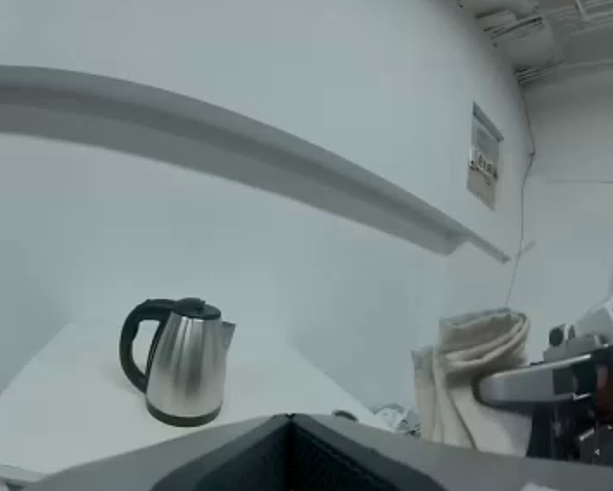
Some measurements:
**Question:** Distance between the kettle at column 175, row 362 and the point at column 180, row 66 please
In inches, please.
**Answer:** 29.2

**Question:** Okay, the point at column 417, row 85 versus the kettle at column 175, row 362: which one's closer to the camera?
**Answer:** kettle at column 175, row 362

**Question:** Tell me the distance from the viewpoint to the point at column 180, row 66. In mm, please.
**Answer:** 619

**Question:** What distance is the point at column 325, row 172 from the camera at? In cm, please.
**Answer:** 100.4

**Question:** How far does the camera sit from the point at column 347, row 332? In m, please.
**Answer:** 1.108

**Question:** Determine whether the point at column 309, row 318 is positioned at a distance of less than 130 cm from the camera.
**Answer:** Yes

